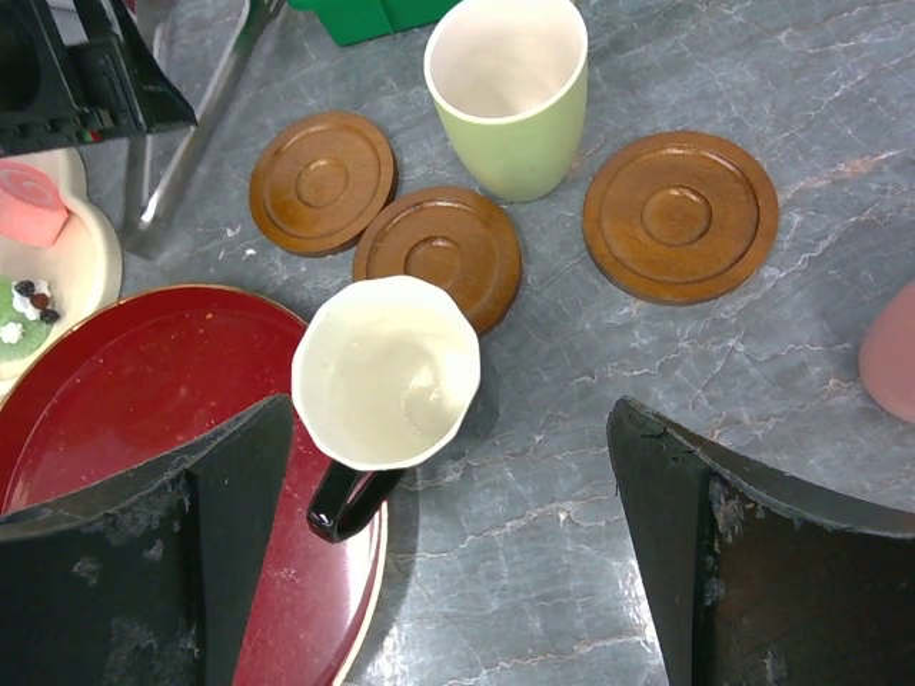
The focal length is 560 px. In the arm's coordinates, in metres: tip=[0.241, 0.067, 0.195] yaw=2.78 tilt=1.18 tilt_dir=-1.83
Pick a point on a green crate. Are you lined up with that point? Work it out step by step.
Green crate: pixel (350, 22)
Going straight down, the gripper lands at: (523, 461)
Gap right in the image ≈ -0.108 m
Gap up in the image ≈ 0.313 m
Image right, in the arm's axes = (cos(yaw), sin(yaw)) = (cos(2.78), sin(2.78)) = (-0.935, 0.354)
Image up, in the arm's axes = (-sin(yaw), cos(yaw)) = (-0.354, -0.935)
Move = gap right × image right + gap up × image up = -0.108 × (-0.935, 0.354) + 0.313 × (-0.354, -0.935) = (-0.010, -0.331) m
New position = tip + move = (0.241, 0.067) + (-0.010, -0.331) = (0.231, -0.264) m
Distance to move = √((-0.010)² + (-0.331)²) = 0.331 m
Lined up (within 0.02 m)? 0.331 ≥ 0.02, so no
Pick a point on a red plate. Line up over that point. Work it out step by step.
Red plate: pixel (166, 363)
Going straight down, the gripper lands at: (523, 461)
Gap right in the image ≈ -0.245 m
Gap up in the image ≈ 0.072 m
Image right, in the arm's axes = (cos(yaw), sin(yaw)) = (cos(2.78), sin(2.78)) = (-0.935, 0.354)
Image up, in the arm's axes = (-sin(yaw), cos(yaw)) = (-0.354, -0.935)
Move = gap right × image right + gap up × image up = -0.245 × (-0.935, 0.354) + 0.072 × (-0.354, -0.935) = (0.204, -0.154) m
New position = tip + move = (0.241, 0.067) + (0.204, -0.154) = (0.445, -0.087) m
Distance to move = √(0.204² + (-0.154)²) = 0.256 m
Lined up already (within 0.02 m)? 0.256 ≥ 0.02, so no
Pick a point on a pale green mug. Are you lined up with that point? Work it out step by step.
Pale green mug: pixel (506, 60)
Going straight down, the gripper lands at: (523, 461)
Gap right in the image ≈ 0.007 m (measured in the arm's xy plane; from this camera angle, the point appears left of the landing spot)
Gap up in the image ≈ 0.223 m
Image right, in the arm's axes = (cos(yaw), sin(yaw)) = (cos(2.78), sin(2.78)) = (-0.935, 0.354)
Image up, in the arm's axes = (-sin(yaw), cos(yaw)) = (-0.354, -0.935)
Move = gap right × image right + gap up × image up = 0.007 × (-0.935, 0.354) + 0.223 × (-0.354, -0.935) = (-0.085, -0.206) m
New position = tip + move = (0.241, 0.067) + (-0.085, -0.206) = (0.156, -0.139) m
Distance to move = √((-0.085)² + (-0.206)²) = 0.223 m
Lined up (within 0.02 m)? 0.223 ≥ 0.02, so no
